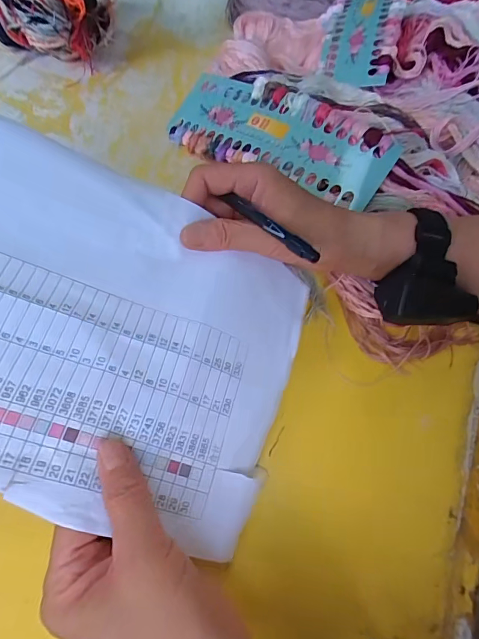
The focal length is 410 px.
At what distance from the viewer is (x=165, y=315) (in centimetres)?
26.0

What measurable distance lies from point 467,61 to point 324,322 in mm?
367

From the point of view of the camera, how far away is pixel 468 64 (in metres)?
0.466

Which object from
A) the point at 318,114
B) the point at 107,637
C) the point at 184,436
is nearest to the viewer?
the point at 107,637

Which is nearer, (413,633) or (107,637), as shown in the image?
(107,637)

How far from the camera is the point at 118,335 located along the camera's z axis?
9.59 inches

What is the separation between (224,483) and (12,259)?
180 mm

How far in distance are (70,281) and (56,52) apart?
41.4 cm

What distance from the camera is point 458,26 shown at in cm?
47.9

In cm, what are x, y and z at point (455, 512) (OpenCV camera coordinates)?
(14.3, 12.8, 27.5)

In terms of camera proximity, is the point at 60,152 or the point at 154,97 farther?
the point at 154,97

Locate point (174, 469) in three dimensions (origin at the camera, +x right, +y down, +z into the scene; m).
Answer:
(-0.036, 0.084, 0.233)

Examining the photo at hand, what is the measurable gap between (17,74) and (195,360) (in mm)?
501

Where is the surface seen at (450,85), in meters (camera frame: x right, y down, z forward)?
(0.239, -0.265, 0.469)

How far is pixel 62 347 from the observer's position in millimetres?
229

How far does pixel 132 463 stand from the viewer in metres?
0.212

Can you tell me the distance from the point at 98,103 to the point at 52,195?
1.001 feet

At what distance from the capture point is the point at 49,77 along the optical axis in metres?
0.525

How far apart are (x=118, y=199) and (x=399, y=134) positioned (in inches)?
11.30

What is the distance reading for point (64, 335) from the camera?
0.232m

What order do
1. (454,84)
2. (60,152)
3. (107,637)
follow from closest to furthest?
(107,637)
(60,152)
(454,84)

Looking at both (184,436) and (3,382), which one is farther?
(184,436)

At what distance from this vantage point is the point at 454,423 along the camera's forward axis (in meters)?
0.308
